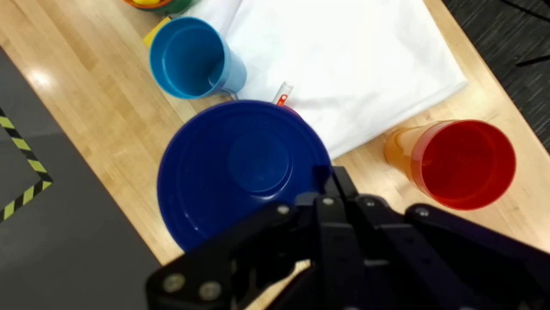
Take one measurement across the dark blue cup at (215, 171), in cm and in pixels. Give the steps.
Physical size: about 9.5 cm
Endpoints: (157, 198), (311, 128)
Apparent size = sqrt((311 - 157)^2 + (198 - 128)^2) = 169 px
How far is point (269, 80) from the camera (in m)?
0.487
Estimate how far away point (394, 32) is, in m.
0.462
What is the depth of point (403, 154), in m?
0.368
